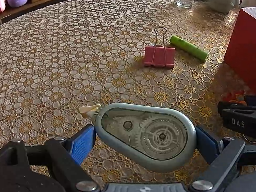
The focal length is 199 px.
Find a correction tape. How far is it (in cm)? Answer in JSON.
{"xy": [146, 136], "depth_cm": 13.3}
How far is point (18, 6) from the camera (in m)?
1.226
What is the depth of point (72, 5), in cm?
49.3
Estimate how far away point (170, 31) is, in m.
0.414
